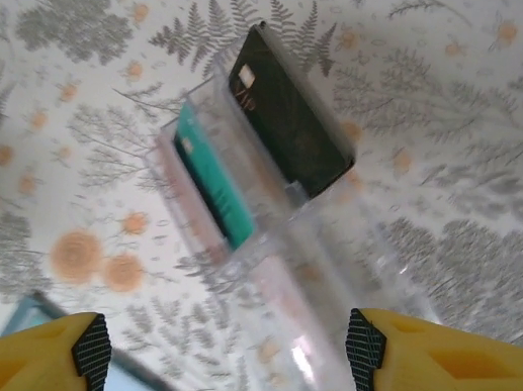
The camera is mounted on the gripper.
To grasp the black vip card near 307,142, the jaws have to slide right.
